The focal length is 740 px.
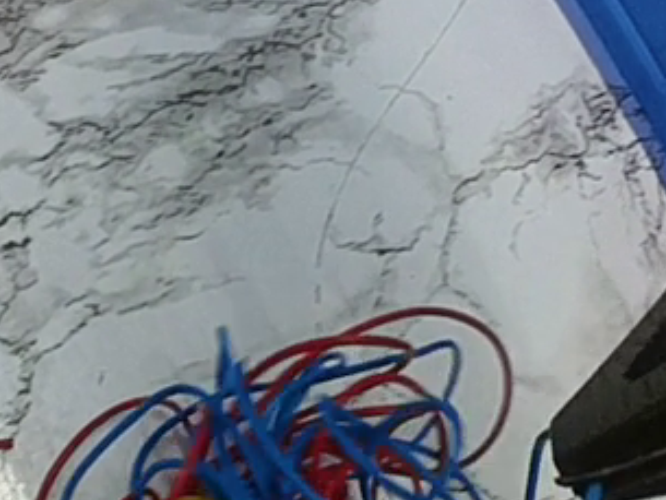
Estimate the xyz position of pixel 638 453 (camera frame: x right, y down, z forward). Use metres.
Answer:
(0.040, 0.026, 0.088)

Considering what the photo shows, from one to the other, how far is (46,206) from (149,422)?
0.057 m

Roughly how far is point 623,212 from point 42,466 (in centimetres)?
22.9

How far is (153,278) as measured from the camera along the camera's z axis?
17.7 centimetres

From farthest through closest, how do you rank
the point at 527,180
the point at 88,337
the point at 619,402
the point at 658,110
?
the point at 658,110 → the point at 527,180 → the point at 88,337 → the point at 619,402

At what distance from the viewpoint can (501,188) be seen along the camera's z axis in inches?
9.70

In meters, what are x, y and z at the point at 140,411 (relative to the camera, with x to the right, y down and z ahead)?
(-0.044, 0.037, 0.164)

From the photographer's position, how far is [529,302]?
23.6 cm

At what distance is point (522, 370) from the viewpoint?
8.86 inches

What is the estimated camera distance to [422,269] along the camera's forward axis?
0.715 feet

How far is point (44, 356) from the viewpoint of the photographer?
157mm

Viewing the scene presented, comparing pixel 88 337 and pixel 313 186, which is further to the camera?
pixel 313 186

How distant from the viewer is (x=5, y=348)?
153mm

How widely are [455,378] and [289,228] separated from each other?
0.065 metres

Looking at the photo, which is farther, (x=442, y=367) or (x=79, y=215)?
(x=442, y=367)

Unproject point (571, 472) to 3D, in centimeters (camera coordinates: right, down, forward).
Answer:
(3.3, 3.1, 9.5)

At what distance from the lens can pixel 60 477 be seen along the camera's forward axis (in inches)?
5.91

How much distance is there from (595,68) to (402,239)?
0.485ft

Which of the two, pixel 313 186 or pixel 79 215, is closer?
pixel 79 215

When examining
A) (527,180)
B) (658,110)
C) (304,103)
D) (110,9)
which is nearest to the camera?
(110,9)

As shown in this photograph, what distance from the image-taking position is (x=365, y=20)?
0.792ft

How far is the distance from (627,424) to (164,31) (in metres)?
0.166

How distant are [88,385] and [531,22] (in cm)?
22.8
